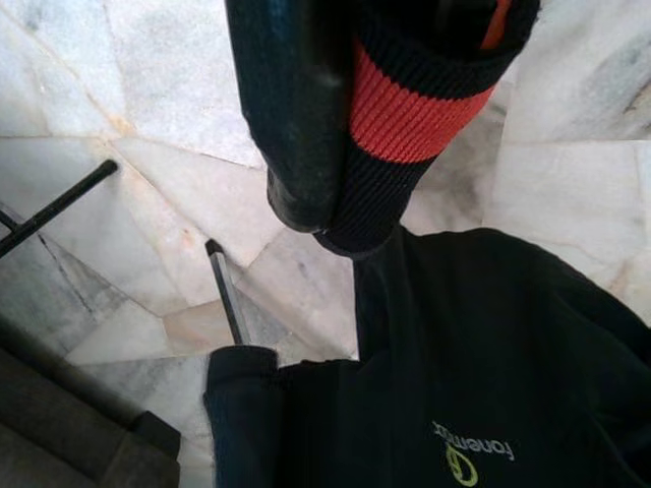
Operator: Report the point-to-point distance between the point at (x=25, y=40) and the point at (x=250, y=156).
[a] 7.0 inches
[b] 15.1 inches
[c] 10.3 inches
Robot: [b]
Operator: Which is nearest the camera out of the point at (x=154, y=464) and the point at (x=122, y=233)?
[a] the point at (x=122, y=233)
[b] the point at (x=154, y=464)
Robot: [a]
Operator: How far into the scene is the point at (x=25, y=40), counting from the camera?
[a] 24.8 inches
[b] 11.8 inches
[c] 2.7 inches
[d] 5.6 inches
Robot: [a]
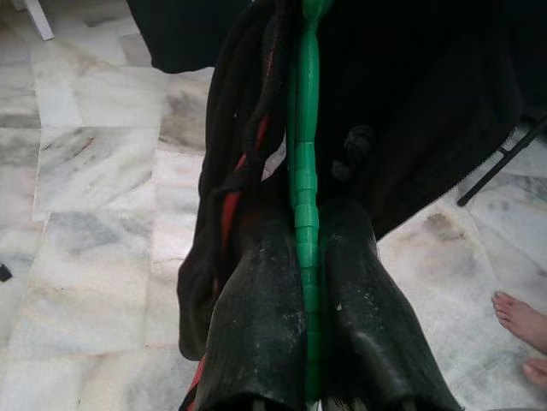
Operator: Report the point-to-point distance between the point at (x=20, y=235) and the point at (x=184, y=169).
[a] 5.3 inches
[b] 3.0 inches
[c] 16.9 inches
[d] 9.5 inches
Robot: [c]
Operator: Which is nearest the camera out of the point at (x=114, y=143) and the point at (x=11, y=275)?
[a] the point at (x=114, y=143)
[b] the point at (x=11, y=275)
Robot: [b]
Operator: How far into the scene is the point at (x=184, y=169), counting from the camera?
[a] 70.9 inches
[b] 21.3 inches
[c] 11.7 inches
[d] 38.9 inches
Robot: [d]
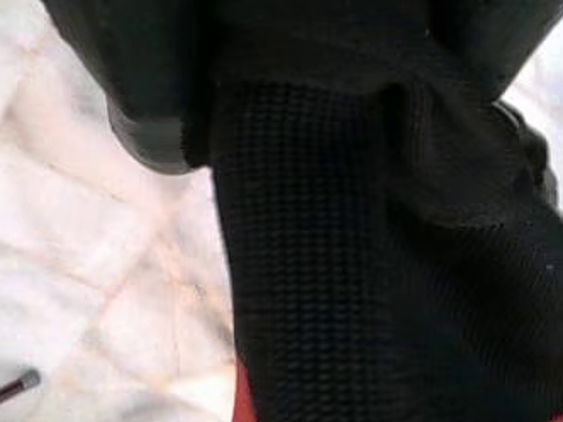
Operator: Report the point-to-point distance between the point at (x=146, y=153) and the point at (x=487, y=205).
[a] 3.1 inches
[b] 1.8 inches
[c] 1.0 inches
[d] 5.4 inches
Robot: [b]
Operator: Which is nearest the camera out of the point at (x=146, y=339) and the point at (x=146, y=153)?
[a] the point at (x=146, y=339)
[b] the point at (x=146, y=153)
Robot: [b]
Operator: How far into the scene is the point at (x=521, y=310), counting from the camera?
[a] 3.6 inches
[b] 5.2 inches
Robot: [a]
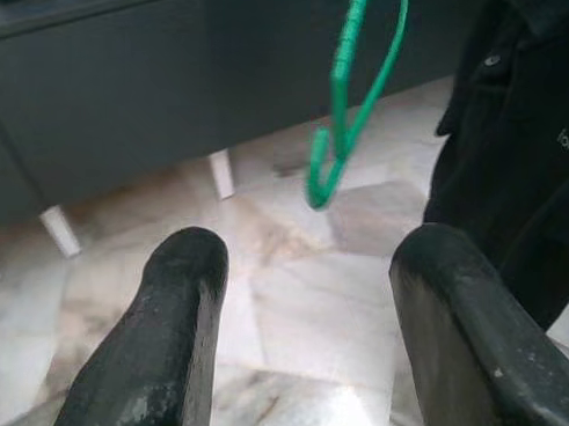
Operator: Report the point-to-point distance between the point at (x=323, y=236) and the point at (x=90, y=190).
[a] 19.7 inches
[b] 9.8 inches
Robot: [a]
Operator: Which is nearest the camera out of the point at (x=162, y=270) and the point at (x=278, y=183)?
[a] the point at (x=162, y=270)
[b] the point at (x=278, y=183)
Robot: [a]
Operator: How far into the scene is the point at (x=246, y=267), counting from the camera?
[a] 39.5 inches
[b] 21.4 inches
Robot: [a]
